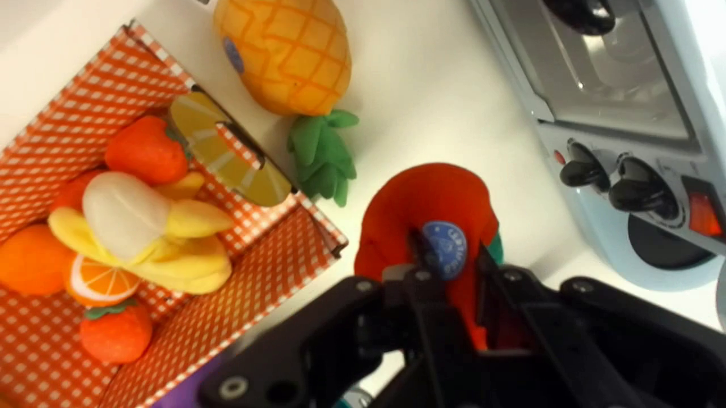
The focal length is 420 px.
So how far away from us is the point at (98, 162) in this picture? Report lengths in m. 0.328m
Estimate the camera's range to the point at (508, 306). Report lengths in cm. 11.0cm
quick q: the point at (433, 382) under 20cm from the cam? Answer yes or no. yes
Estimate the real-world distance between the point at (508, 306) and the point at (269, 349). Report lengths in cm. 6.2cm
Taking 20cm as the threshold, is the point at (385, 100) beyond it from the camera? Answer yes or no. yes
